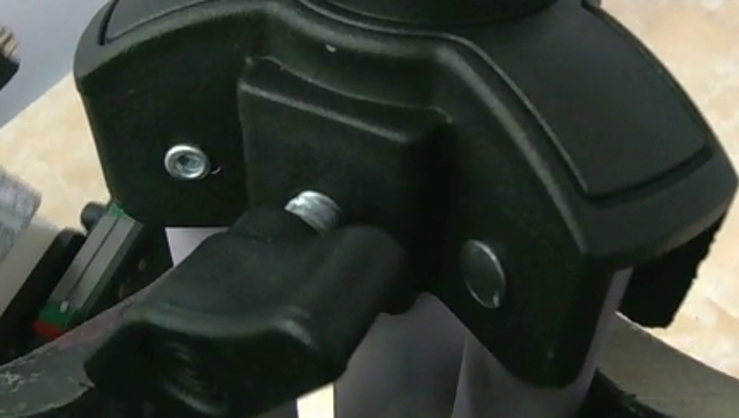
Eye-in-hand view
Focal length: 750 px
[request] Find the distance between the point at 569,374 and the point at 337,277. [cm]
[reply] Around 2.3 centimeters, point to point.
[request] Given the point at 134,162 and the point at 516,150, return the one farther from the camera.
[reply] It would be the point at 134,162.
[request] How far back from the lens is the point at 337,277? [cm]
[reply] 6.8 centimeters from the camera.
